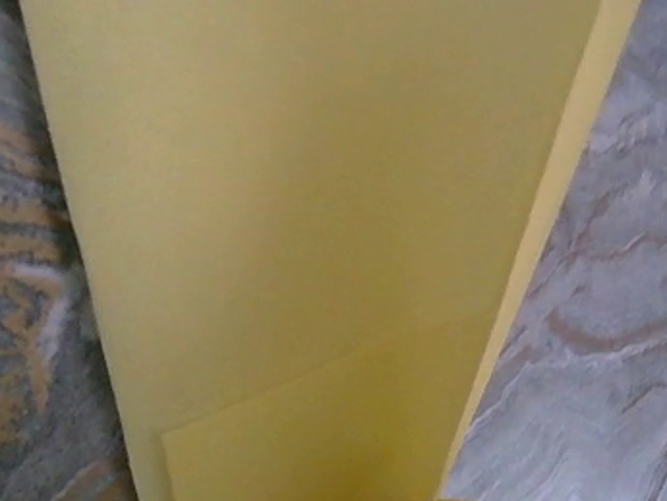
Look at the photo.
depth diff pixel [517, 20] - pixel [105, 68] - 4.0cm
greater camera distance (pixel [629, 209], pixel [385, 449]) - Pixel [629, 209]
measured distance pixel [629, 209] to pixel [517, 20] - 4.8cm
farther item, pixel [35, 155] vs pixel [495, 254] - Pixel [495, 254]
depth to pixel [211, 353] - 8.2cm
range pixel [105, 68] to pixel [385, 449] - 5.5cm
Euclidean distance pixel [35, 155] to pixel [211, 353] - 2.6cm
